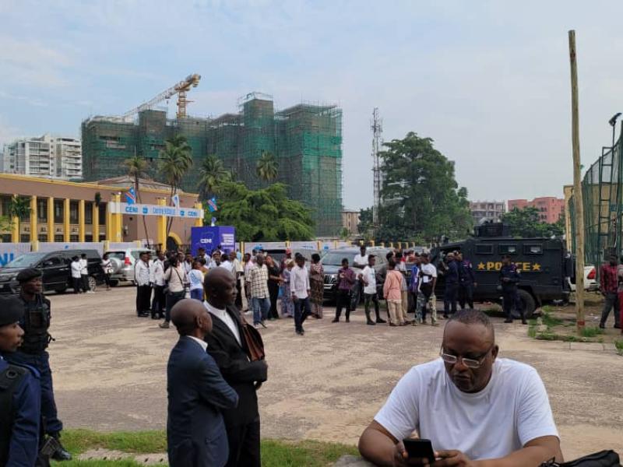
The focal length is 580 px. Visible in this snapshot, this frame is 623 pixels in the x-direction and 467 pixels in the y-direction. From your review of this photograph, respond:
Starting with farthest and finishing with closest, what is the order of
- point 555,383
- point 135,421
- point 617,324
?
point 617,324 → point 555,383 → point 135,421

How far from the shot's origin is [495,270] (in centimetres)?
1509

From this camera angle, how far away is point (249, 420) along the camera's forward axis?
12.3 feet

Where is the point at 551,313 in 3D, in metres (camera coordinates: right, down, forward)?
(6.48, 2.15, 15.76)

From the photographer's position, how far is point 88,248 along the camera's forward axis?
25.7m

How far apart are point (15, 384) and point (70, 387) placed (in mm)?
5712

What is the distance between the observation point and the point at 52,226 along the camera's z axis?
4981cm

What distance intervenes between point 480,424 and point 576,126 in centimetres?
1090

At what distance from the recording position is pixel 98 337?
1220 centimetres

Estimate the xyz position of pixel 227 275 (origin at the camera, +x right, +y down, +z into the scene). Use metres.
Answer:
(-0.55, 0.28, 3.83)

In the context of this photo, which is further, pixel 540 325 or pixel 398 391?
pixel 540 325

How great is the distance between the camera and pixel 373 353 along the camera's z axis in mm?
10125

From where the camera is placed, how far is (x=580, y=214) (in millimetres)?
11805

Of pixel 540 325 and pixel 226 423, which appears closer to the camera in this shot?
pixel 226 423

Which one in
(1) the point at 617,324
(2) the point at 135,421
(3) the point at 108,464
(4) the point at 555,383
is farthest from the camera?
(1) the point at 617,324

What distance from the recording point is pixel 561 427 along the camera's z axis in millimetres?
5930

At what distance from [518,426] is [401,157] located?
77.6 metres

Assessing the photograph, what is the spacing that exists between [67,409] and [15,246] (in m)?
22.7

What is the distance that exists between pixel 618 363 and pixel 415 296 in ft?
20.3

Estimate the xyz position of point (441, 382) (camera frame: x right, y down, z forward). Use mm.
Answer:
(559, 643, 2521)

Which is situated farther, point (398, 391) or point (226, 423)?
point (226, 423)

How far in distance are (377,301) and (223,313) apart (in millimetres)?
10529

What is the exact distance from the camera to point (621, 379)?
8.09 m
